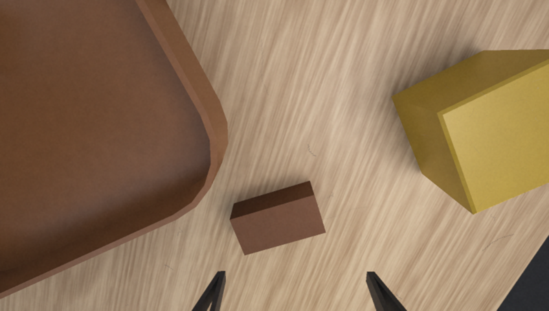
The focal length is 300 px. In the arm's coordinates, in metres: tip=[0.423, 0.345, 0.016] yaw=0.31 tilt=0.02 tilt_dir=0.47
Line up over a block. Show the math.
Block: at (276, 218)
Going straight down, the gripper lands at: (290, 221)
Error right in the image ≈ -0.007 m
Error up in the image ≈ 0.002 m
Image right, in the arm's axes = (cos(yaw), sin(yaw)) = (cos(0.31), sin(0.31)) = (0.952, 0.305)
Image up, in the arm's axes = (-sin(yaw), cos(yaw)) = (-0.305, 0.952)
Move = error right × image right + error up × image up = -0.007 × (0.952, 0.305) + 0.002 × (-0.305, 0.952) = (-0.007, 0.000) m
Target = tip + move = (0.423, 0.345) + (-0.007, 0.000) = (0.416, 0.345) m
Length of the move = √((-0.007)² + 0.000²) = 0.007 m
Already lined up (within 0.02 m)? 0.007 < 0.02, so yes
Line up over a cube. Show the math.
Cube: at (481, 126)
Going straight down, the gripper lands at: (290, 221)
Error right in the image ≈ 0.071 m
Error up in the image ≈ 0.059 m
Image right, in the arm's axes = (cos(yaw), sin(yaw)) = (cos(0.31), sin(0.31)) = (0.952, 0.305)
Image up, in the arm's axes = (-sin(yaw), cos(yaw)) = (-0.305, 0.952)
Move = error right × image right + error up × image up = 0.071 × (0.952, 0.305) + 0.059 × (-0.305, 0.952) = (0.050, 0.078) m
Target = tip + move = (0.423, 0.345) + (0.050, 0.078) = (0.473, 0.423) m
Length of the move = √(0.050² + 0.078²) = 0.093 m
Already lined up (within 0.02 m)? 0.093 ≥ 0.02, so no
